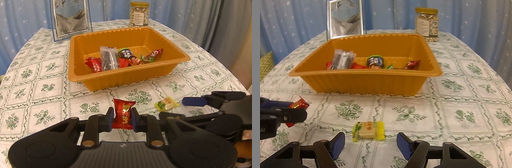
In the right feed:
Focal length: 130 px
Input: Give me the longest visible dimension of the yellow candy at (369, 130).
Output: About 46 millimeters
Input: is the yellow candy at (369, 130) thinner than 40 millimeters across
Output: Yes
